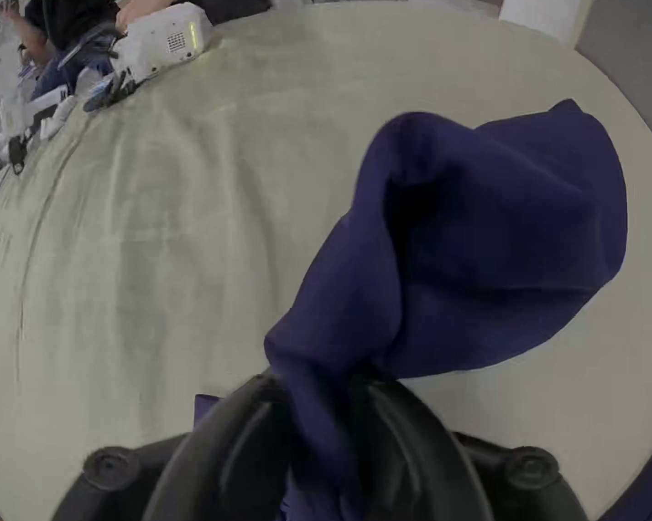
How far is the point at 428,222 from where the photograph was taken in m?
0.118

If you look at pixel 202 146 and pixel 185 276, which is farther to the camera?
pixel 202 146

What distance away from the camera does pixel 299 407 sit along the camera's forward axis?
0.260ft

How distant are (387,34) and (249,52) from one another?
18.4 centimetres

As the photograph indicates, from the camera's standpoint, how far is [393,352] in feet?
0.338

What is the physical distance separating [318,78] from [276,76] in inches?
1.83

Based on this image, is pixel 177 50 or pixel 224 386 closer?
pixel 224 386

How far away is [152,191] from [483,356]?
0.845ft

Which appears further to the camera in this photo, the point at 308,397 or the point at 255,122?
the point at 255,122

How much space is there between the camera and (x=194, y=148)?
19.1cm

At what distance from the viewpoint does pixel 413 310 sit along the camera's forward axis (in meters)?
0.107

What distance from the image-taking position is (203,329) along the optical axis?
0.449ft

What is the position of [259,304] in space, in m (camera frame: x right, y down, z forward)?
(-0.037, 0.025, 0.140)

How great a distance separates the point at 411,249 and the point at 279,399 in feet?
0.280

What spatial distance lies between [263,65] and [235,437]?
326mm

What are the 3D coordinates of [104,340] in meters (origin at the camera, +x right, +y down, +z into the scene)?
(-0.160, 0.059, 0.137)

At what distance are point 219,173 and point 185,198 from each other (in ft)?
0.103

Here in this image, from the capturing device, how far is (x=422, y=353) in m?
0.103

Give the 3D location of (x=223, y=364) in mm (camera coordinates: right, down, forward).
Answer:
(-57, 58, 129)

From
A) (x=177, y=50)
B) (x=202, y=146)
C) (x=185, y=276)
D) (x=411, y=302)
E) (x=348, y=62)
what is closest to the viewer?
(x=411, y=302)

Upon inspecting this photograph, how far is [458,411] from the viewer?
4.41 inches

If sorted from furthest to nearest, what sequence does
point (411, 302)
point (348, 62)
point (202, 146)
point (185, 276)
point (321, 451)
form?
point (348, 62) > point (202, 146) > point (185, 276) > point (411, 302) > point (321, 451)

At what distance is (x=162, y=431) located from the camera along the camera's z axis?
11.5cm
